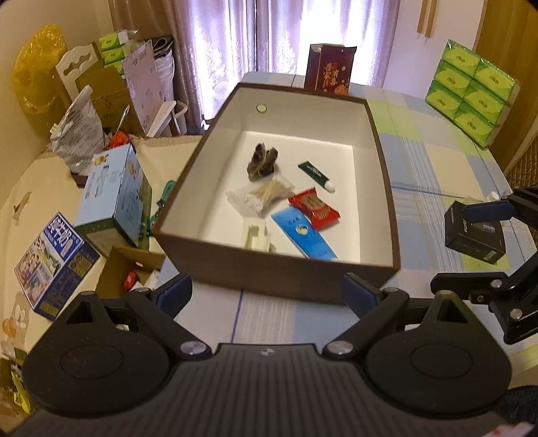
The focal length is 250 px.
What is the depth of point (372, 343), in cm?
6.5
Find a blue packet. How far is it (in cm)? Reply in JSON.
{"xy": [290, 219], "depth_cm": 38.2}
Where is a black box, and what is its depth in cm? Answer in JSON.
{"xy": [481, 241], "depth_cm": 31.1}
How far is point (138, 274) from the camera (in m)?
0.591
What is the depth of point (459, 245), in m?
0.336
